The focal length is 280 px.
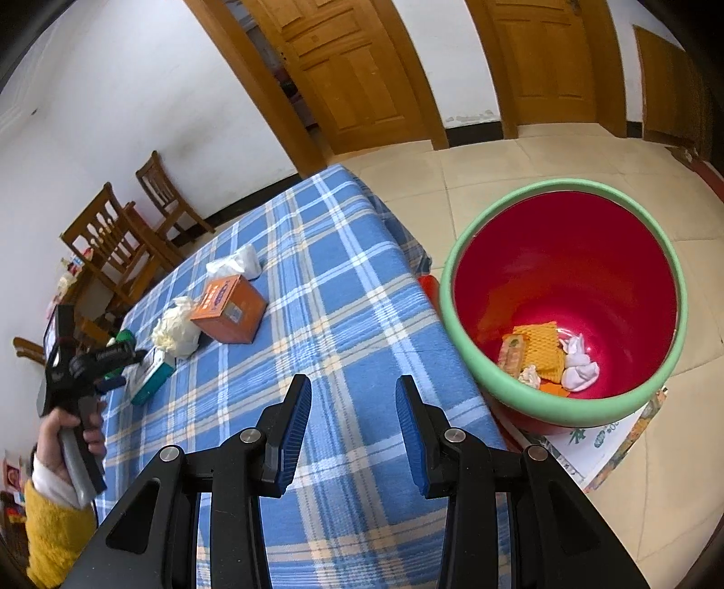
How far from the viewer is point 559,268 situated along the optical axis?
0.979 ft

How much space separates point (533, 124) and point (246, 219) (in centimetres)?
191.6

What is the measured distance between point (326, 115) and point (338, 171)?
5.780 feet

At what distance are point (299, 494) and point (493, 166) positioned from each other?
148.9 centimetres

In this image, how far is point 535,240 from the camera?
0.922ft

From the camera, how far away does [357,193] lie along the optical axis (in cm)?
31.1

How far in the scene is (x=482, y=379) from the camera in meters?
0.169

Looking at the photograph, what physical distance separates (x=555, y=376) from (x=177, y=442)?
1.556 feet

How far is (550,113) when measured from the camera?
1.149 meters

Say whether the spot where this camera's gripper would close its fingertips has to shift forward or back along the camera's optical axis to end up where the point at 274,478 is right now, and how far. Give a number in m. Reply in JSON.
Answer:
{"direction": "back", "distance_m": 0.065}

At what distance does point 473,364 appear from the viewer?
0.176 meters

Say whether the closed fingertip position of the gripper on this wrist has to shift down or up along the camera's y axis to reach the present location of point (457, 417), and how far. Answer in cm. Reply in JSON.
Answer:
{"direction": "down", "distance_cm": 1.9}

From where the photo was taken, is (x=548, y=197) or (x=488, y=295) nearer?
(x=548, y=197)

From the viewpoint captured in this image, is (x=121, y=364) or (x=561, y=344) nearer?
(x=121, y=364)

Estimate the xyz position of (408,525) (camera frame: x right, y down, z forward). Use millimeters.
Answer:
(26, 107, 107)

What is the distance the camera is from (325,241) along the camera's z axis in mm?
275

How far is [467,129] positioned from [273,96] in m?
1.186

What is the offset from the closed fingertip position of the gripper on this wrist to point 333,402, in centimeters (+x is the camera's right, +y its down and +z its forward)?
(-1.5, 2.1, 3.9)

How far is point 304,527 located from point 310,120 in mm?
2452

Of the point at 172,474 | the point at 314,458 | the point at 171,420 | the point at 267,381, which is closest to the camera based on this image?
the point at 172,474

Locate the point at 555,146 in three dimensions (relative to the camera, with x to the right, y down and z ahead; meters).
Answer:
(1.114, -0.914, 1.062)

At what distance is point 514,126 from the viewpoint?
118.4cm

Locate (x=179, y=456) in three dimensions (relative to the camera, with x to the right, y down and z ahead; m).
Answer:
(-0.051, 0.042, 0.061)

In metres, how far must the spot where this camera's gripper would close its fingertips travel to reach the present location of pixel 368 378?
0.039

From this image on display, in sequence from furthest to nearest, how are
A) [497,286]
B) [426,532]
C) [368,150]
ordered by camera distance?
[368,150]
[497,286]
[426,532]

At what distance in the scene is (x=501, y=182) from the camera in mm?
1054

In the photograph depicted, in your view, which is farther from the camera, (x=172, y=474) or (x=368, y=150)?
(x=368, y=150)
